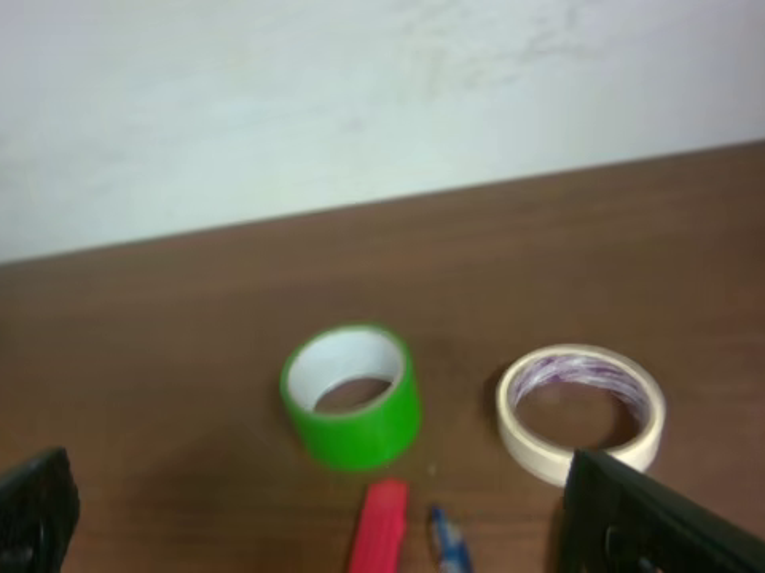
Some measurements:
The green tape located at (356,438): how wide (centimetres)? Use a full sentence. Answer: The true width of the green tape located at (356,438) is 8.1 cm.
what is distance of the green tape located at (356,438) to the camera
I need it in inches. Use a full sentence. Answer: The camera sees the green tape located at (356,438) at a depth of 12.6 in.
